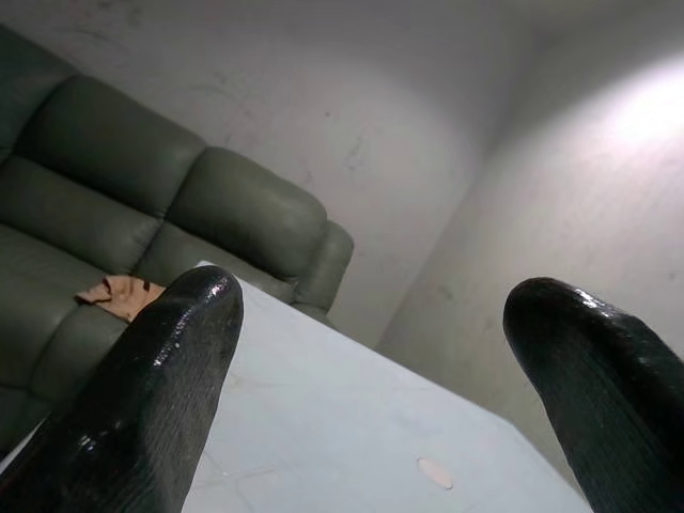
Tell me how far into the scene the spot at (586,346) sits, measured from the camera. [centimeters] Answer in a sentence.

The camera sees the spot at (586,346) at a depth of 7.4 centimetres.

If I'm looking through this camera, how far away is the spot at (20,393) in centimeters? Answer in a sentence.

The spot at (20,393) is at a depth of 84.9 centimetres.

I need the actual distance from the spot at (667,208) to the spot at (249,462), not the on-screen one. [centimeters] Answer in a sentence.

Going straight from the spot at (667,208) to the spot at (249,462) covers 101.0 centimetres.

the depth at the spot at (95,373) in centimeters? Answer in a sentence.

The distance from the camera to the spot at (95,373) is 6.1 centimetres.

